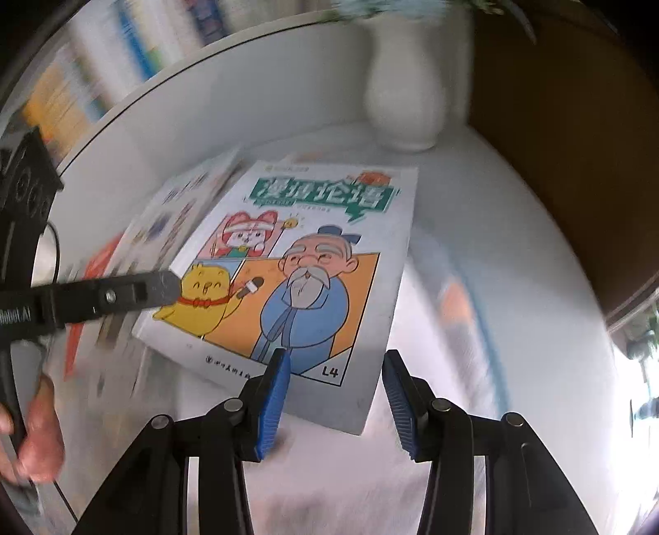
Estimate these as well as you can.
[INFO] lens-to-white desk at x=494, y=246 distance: 18cm
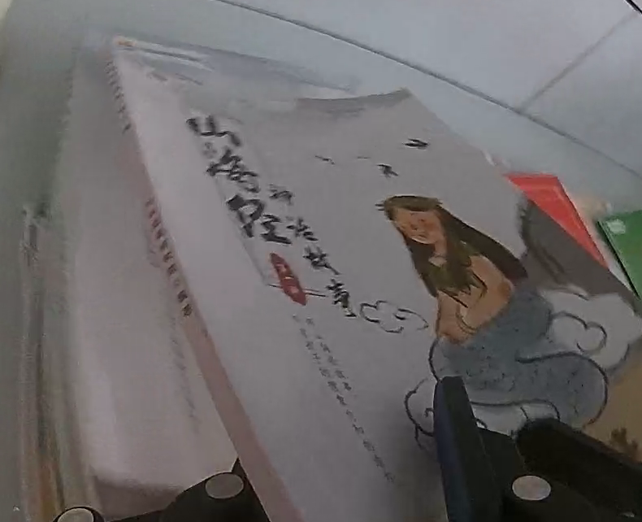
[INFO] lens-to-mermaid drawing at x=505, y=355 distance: 15cm
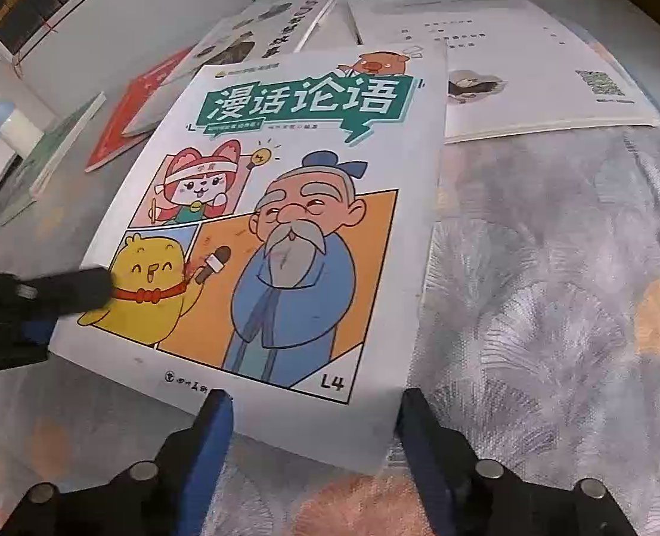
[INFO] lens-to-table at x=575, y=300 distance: 12cm
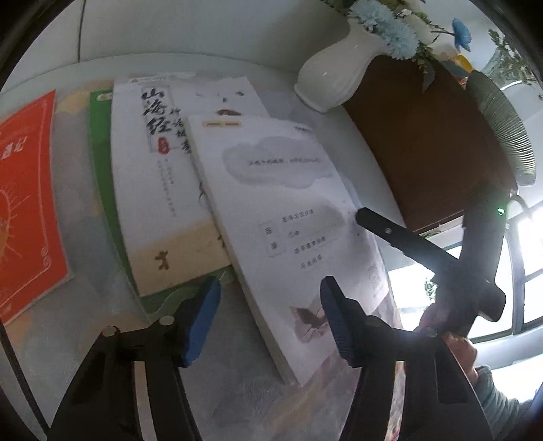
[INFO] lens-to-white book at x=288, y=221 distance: 16cm
